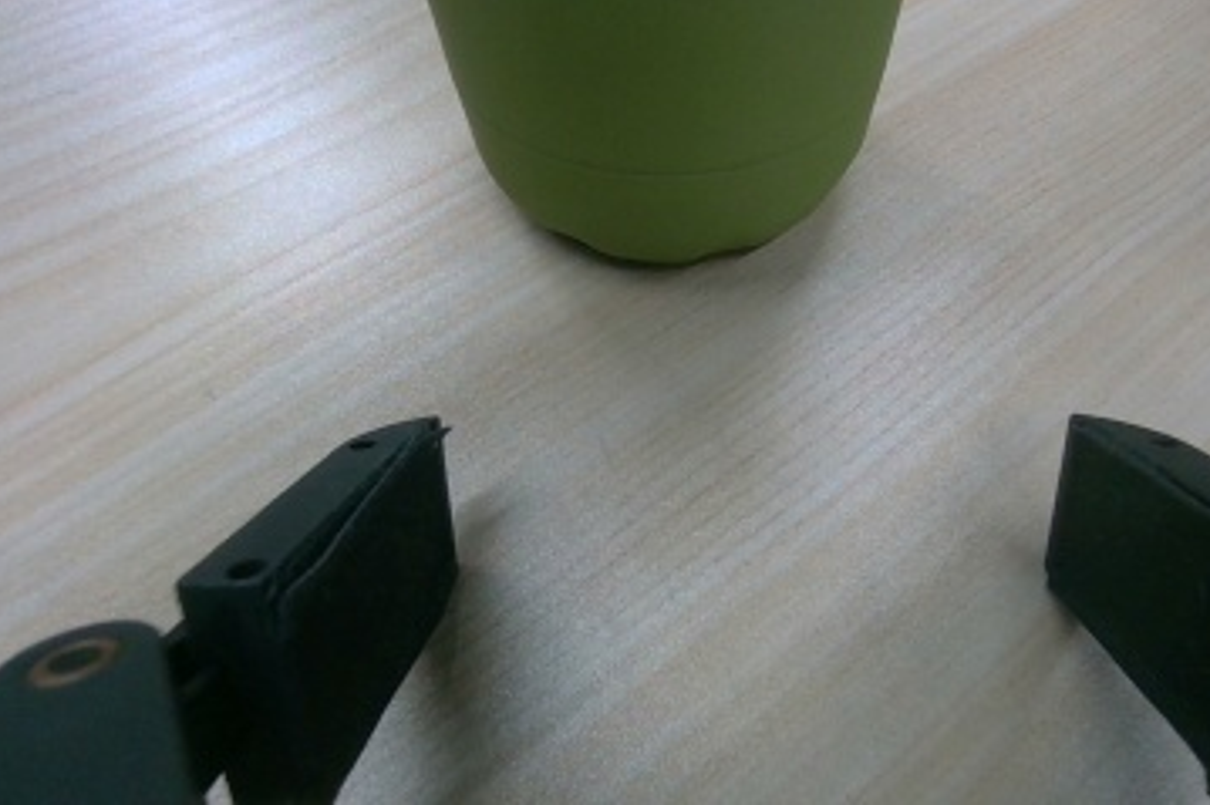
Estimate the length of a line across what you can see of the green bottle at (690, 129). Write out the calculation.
True span ~ 6.1 cm
Edges: (473, 129), (864, 129)
Apparent span = 864 - 473 = 391 px
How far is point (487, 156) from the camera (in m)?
0.120
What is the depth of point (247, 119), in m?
0.145
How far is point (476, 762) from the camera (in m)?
0.091
